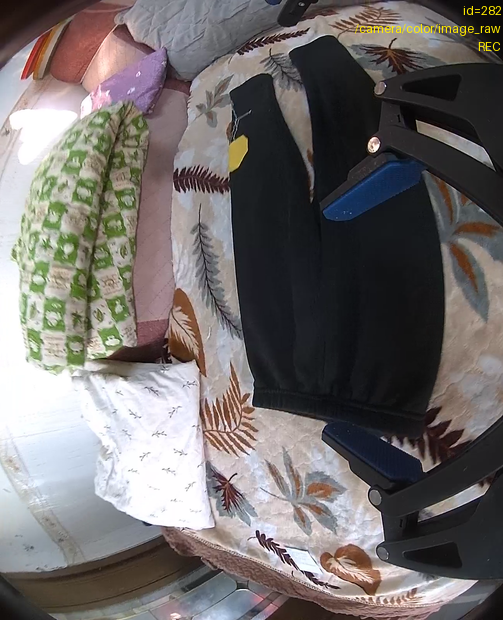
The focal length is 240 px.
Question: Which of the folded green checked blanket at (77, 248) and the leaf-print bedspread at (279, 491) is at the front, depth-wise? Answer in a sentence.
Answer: The closer one is the folded green checked blanket.

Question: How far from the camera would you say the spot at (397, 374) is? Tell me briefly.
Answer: About 0.181 m from the camera.

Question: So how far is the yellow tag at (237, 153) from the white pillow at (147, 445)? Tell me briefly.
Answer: Around 0.512 m, point to point.

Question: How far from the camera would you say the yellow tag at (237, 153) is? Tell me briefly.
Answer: Roughly 0.311 m.

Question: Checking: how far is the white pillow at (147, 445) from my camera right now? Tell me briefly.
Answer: Close to 0.347 m.

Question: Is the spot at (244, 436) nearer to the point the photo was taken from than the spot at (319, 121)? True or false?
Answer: false

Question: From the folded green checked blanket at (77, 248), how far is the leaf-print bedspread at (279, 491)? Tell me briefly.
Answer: ~0.473 m

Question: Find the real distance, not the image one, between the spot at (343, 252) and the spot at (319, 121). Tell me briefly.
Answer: Straight line: 0.190 m.

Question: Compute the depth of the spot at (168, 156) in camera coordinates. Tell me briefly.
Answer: Roughly 0.421 m.

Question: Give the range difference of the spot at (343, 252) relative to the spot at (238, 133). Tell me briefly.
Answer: Looks like -0.096 m.

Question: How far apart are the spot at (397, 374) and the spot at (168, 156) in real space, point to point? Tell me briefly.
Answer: Estimated: 0.581 m.

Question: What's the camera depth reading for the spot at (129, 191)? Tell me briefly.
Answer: Estimated at 0.334 m.

